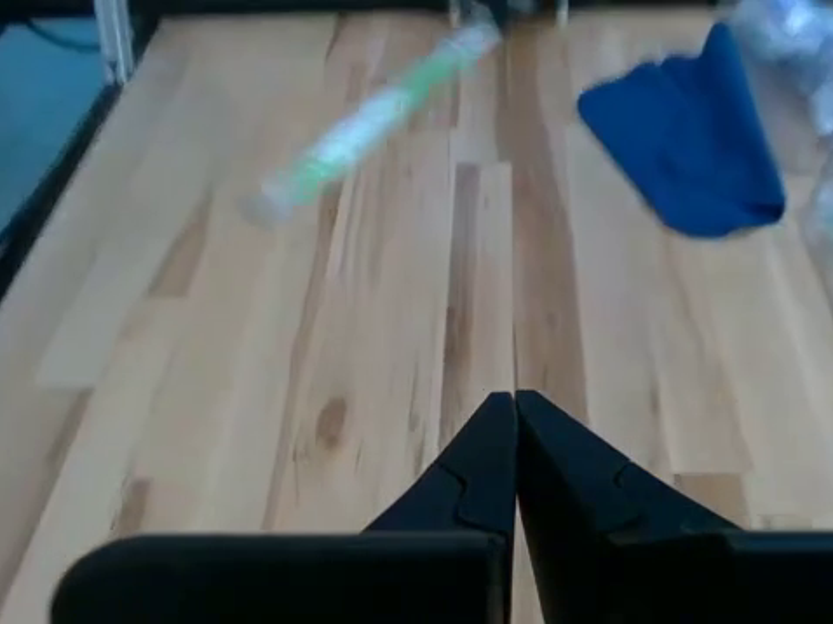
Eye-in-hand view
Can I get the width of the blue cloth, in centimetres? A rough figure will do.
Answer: roughly 11cm
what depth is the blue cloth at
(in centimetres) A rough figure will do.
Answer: roughly 47cm
